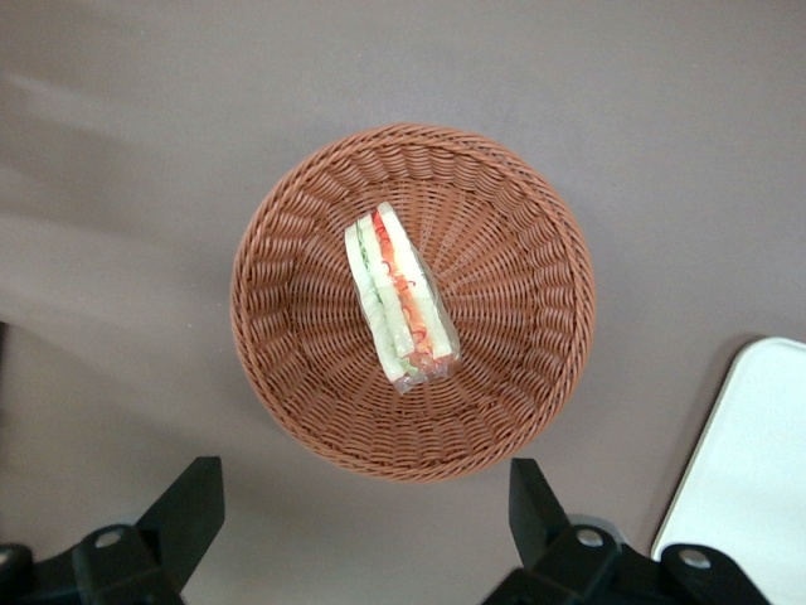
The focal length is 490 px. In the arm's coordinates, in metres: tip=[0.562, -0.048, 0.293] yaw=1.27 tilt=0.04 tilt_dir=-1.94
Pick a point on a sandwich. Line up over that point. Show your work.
Sandwich: at (401, 300)
Where the gripper would land: (396, 349)
Gap right in the image ≈ 0.003 m
Gap up in the image ≈ 0.029 m
Image right, in the arm's axes = (cos(yaw), sin(yaw)) = (cos(1.27), sin(1.27)) = (0.296, 0.955)
Image up, in the arm's axes = (-sin(yaw), cos(yaw)) = (-0.955, 0.296)
Move = gap right × image right + gap up × image up = 0.003 × (0.296, 0.955) + 0.029 × (-0.955, 0.296) = (-0.027, 0.011) m
Target = tip + move = (0.562, -0.048) + (-0.027, 0.011) = (0.535, -0.037) m
Length of the move = √((-0.027)² + 0.011²) = 0.029 m
Lined up already (within 0.02 m)? 0.029 ≥ 0.02, so no
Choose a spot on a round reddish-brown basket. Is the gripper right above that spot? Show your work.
Round reddish-brown basket: at (302, 403)
Where the gripper would land: (396, 349)
Gap right in the image ≈ -0.088 m
Gap up in the image ≈ -0.071 m
Image right, in the arm's axes = (cos(yaw), sin(yaw)) = (cos(1.27), sin(1.27)) = (0.296, 0.955)
Image up, in the arm's axes = (-sin(yaw), cos(yaw)) = (-0.955, 0.296)
Move = gap right × image right + gap up × image up = -0.088 × (0.296, 0.955) + (-0.071) × (-0.955, 0.296) = (0.042, -0.105) m
Target = tip + move = (0.562, -0.048) + (0.042, -0.105) = (0.604, -0.153) m
Length of the move = √(0.042² + (-0.105)²) = 0.113 m
Lined up (within 0.02 m)? 0.113 ≥ 0.02, so no
